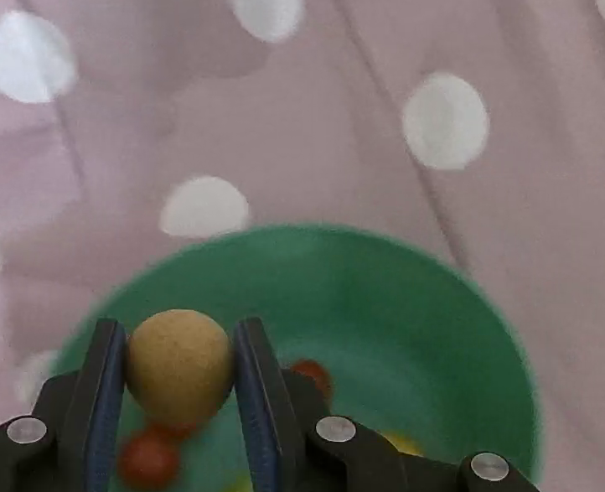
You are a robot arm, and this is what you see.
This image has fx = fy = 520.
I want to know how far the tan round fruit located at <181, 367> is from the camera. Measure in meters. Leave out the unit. 0.107
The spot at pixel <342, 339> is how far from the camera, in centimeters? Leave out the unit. 28.9
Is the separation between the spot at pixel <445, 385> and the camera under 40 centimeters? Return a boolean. true
